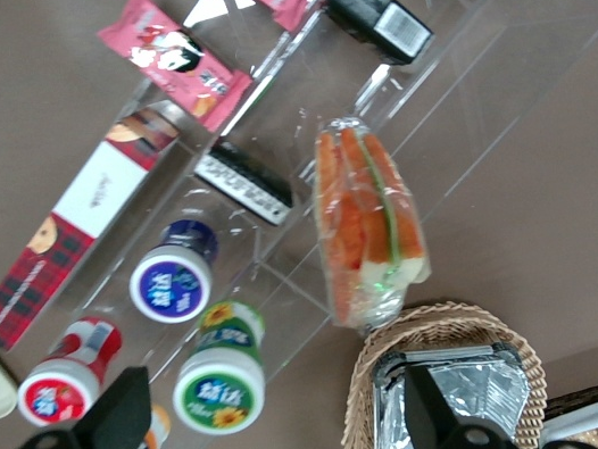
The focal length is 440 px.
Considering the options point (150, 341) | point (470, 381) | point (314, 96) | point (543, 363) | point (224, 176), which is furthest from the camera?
point (543, 363)

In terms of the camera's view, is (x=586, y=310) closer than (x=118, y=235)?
No

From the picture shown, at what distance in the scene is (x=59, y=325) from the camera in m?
0.511

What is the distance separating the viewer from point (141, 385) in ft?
0.442

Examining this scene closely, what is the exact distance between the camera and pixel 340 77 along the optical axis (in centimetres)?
42.9

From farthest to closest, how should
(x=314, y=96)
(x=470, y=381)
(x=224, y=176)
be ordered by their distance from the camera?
(x=470, y=381)
(x=314, y=96)
(x=224, y=176)

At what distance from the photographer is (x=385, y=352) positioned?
47.2 centimetres

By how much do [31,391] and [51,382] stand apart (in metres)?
0.018

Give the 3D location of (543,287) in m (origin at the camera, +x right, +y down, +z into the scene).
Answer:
(0.294, 0.075, 0.517)

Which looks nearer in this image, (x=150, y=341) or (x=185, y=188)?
(x=185, y=188)

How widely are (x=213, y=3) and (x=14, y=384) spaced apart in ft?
1.625

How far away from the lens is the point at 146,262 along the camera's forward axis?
306mm

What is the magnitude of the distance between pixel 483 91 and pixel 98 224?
0.384 m

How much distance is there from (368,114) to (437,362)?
26.7 centimetres

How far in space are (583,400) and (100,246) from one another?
628 mm

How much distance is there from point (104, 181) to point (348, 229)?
0.701 ft

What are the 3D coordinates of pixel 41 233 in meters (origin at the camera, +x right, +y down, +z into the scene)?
(-0.208, 0.007, 0.357)

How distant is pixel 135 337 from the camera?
0.517 metres

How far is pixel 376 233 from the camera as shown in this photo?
22.6 cm

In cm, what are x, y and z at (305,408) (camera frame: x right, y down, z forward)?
(0.8, 23.7, 56.3)

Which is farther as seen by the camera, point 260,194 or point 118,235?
point 118,235

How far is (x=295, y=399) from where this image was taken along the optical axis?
0.558 m

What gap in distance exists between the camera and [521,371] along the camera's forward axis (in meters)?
0.461
